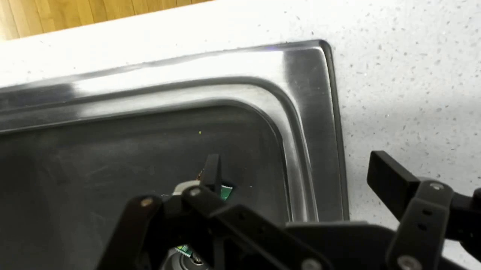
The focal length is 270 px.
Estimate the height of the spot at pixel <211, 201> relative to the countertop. 138 mm.
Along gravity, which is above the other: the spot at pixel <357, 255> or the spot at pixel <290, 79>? The spot at pixel <357, 255>.
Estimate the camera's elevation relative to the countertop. 232 mm.
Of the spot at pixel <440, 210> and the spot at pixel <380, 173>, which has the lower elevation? The spot at pixel <380, 173>.
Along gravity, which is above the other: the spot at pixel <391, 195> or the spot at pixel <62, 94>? The spot at pixel <391, 195>.
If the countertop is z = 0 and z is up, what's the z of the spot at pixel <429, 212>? 144 mm.
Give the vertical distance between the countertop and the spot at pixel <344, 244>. 154 mm.
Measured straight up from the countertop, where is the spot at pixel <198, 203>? 139 mm.
